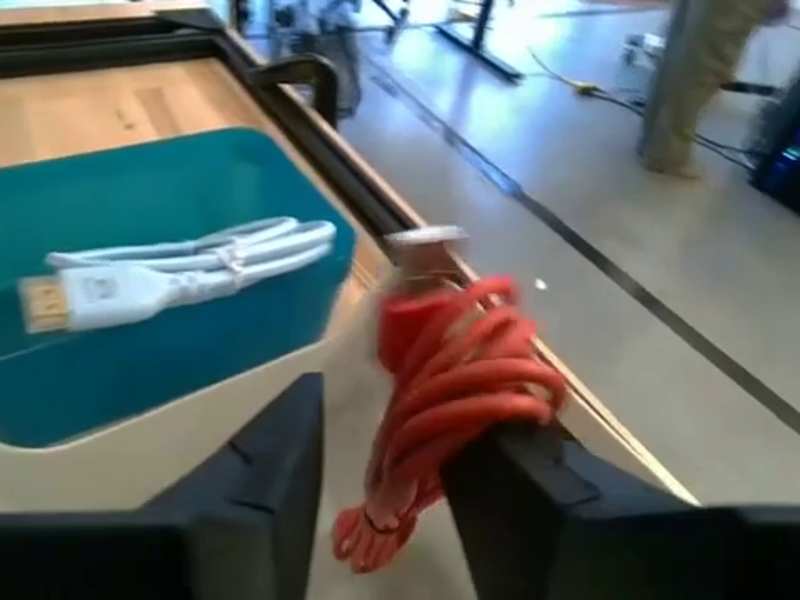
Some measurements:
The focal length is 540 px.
Forward distance along the gripper's axis, fingertips to the teal bin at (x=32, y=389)? Reply in plain English. Depth-wise, along the approach, the teal bin lies in front of the fingers by 3.1 inches.
left shift needed to align gripper with the teal bin? yes
